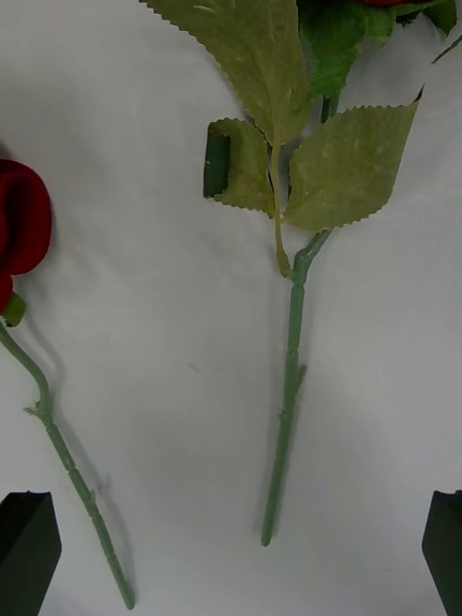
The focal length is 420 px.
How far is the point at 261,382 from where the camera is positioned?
195 millimetres

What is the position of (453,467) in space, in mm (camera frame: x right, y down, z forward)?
(106, 76, 200)

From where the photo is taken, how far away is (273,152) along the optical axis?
128 mm

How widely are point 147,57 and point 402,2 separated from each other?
0.281 ft

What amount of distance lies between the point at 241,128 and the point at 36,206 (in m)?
0.085

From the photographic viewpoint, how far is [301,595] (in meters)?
0.259

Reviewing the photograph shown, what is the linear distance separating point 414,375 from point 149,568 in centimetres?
20.9

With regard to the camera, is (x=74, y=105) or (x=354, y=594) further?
(x=354, y=594)

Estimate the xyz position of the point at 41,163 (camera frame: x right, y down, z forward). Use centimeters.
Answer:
(-7.6, -5.8, 16.6)

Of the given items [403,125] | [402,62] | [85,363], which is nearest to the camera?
[403,125]

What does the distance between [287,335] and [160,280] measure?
0.060 metres

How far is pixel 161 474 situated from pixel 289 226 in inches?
6.01

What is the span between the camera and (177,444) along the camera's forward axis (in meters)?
0.220

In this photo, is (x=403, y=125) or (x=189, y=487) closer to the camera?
(x=403, y=125)

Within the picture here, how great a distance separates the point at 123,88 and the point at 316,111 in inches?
2.74

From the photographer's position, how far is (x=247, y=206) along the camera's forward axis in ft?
0.525

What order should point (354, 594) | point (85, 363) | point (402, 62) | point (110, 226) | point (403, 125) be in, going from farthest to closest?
point (354, 594) > point (85, 363) > point (110, 226) > point (402, 62) > point (403, 125)

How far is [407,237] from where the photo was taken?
0.157m

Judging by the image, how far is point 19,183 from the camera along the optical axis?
0.157 m

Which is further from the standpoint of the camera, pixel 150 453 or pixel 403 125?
pixel 150 453

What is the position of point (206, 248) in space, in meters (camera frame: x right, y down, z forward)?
(-0.010, -0.024, 0.171)

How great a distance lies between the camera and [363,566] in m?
0.239

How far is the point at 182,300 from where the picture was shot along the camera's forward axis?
18.3 centimetres
